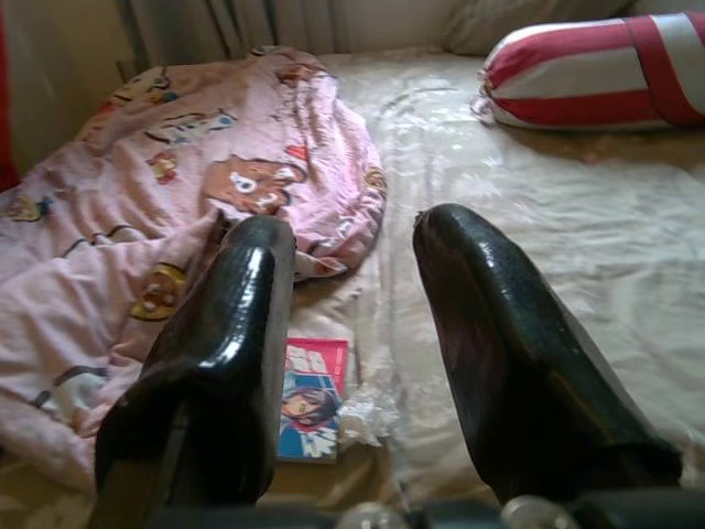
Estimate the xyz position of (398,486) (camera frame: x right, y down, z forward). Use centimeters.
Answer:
(4.1, 21.0, 41.2)

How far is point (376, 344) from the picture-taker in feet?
1.693

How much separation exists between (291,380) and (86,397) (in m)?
0.207

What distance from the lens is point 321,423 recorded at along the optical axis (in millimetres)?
439

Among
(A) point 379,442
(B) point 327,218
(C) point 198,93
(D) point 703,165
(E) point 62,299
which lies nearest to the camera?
(A) point 379,442

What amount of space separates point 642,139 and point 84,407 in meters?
1.048

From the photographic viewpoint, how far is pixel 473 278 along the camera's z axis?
0.232 feet

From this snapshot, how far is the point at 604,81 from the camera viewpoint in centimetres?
84.6

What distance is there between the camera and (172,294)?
526 mm

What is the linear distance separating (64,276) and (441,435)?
0.448 metres

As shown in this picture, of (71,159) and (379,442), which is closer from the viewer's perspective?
(379,442)

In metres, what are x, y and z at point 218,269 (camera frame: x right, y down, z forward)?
(-0.022, 0.001, 0.072)

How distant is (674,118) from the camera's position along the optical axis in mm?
875

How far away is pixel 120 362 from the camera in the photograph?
0.492 meters

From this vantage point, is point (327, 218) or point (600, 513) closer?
point (600, 513)

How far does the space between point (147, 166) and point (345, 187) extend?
402 millimetres

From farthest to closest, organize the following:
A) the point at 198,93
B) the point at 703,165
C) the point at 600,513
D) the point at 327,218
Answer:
the point at 198,93 → the point at 703,165 → the point at 327,218 → the point at 600,513

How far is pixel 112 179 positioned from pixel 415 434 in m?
0.731

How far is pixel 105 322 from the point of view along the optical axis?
1.647ft

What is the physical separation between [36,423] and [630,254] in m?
0.746

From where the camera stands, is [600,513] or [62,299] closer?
[600,513]

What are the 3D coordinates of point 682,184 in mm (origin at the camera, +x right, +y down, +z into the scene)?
(568, -134, 763)

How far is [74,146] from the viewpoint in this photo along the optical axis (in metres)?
0.932
